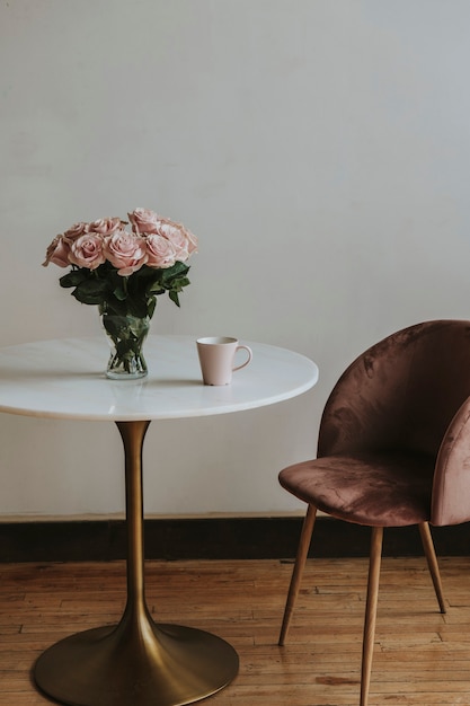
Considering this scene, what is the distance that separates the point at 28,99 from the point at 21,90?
32 millimetres

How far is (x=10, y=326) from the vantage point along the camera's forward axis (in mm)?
2838

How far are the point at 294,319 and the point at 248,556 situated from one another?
783 mm

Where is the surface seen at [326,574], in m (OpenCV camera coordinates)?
(0.28, 0.69, 2.86)

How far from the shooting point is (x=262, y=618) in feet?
8.45

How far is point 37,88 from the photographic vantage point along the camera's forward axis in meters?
2.72

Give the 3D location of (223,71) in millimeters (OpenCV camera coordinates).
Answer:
(-34, -841, 2736)

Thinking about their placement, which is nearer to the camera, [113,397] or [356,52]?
[113,397]

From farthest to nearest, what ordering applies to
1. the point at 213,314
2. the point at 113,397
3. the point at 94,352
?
the point at 213,314 > the point at 94,352 > the point at 113,397

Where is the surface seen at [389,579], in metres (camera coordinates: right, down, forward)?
(0.48, 0.70, 2.83)

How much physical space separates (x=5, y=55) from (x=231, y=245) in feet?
2.85

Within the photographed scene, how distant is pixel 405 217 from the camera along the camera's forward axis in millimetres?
2842

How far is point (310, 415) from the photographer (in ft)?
9.64

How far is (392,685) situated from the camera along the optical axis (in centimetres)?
223

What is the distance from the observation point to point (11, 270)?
281 centimetres

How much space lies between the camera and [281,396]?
1.93 meters

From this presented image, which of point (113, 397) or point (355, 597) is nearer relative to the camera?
point (113, 397)

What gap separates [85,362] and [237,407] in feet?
1.84

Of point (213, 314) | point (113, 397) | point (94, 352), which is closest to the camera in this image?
point (113, 397)

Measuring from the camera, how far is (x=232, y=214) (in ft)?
9.23

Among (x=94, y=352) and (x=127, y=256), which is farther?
(x=94, y=352)

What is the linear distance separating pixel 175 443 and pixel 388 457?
797 mm

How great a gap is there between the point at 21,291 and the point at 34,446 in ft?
1.61
